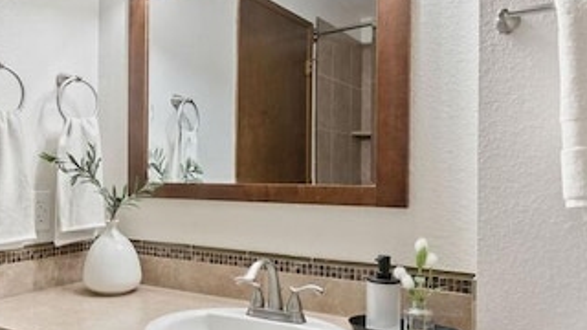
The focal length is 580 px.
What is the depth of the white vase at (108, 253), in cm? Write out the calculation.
Edges: (112, 220), (112, 295)
True size ≈ 22.3 cm
Size in pixels = 295 - 220 = 75 px
Distance from the camera = focal length * true size / size in pixels = 580 * 22.3 / 75 = 172.5 cm
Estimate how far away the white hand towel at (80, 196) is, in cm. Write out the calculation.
Edges: (80, 118), (79, 240)
True size ≈ 37.9 cm
Size in pixels = sqrt((80 - 79)^2 + (240 - 118)^2) = 122 px
Distance from the camera = focal length * true size / size in pixels = 580 * 37.9 / 122 = 180.2 cm
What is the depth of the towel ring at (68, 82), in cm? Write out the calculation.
Edges: (65, 73), (65, 119)
True size ≈ 14.8 cm
Size in pixels = 119 - 73 = 46 px
Distance from the camera = focal length * true size / size in pixels = 580 * 14.8 / 46 = 186.6 cm
